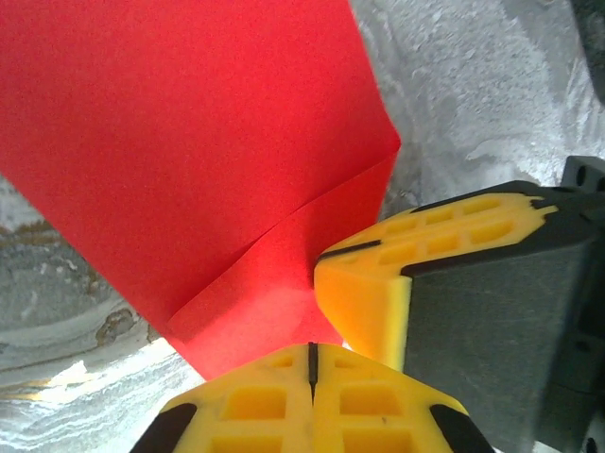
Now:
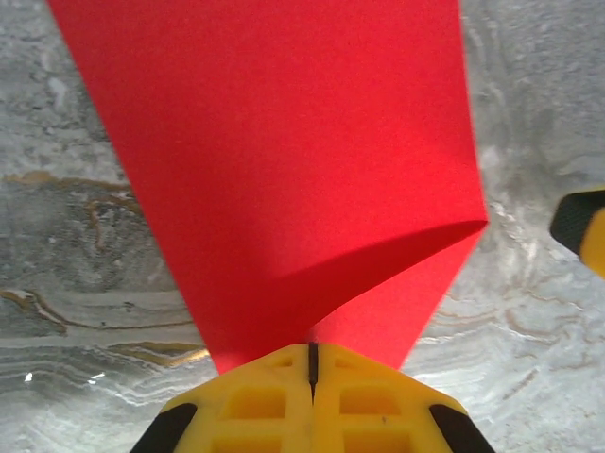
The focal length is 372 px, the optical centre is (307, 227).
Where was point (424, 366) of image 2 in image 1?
hidden
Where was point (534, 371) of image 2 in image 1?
hidden
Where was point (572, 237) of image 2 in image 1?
moved
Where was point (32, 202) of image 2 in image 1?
out of view
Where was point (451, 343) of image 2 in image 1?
hidden
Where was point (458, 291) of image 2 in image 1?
hidden
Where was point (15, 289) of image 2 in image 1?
out of view
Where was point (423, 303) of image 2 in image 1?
hidden
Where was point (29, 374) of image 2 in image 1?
out of view
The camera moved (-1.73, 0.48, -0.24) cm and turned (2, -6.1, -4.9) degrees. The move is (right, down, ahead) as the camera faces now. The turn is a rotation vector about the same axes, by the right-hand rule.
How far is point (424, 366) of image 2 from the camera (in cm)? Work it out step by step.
Match in image 1: hidden, so can't triangulate
Depth by eye ≈ 14.2 cm
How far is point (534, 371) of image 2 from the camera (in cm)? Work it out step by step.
Match in image 1: hidden, so can't triangulate
Depth by eye ≈ 18.1 cm
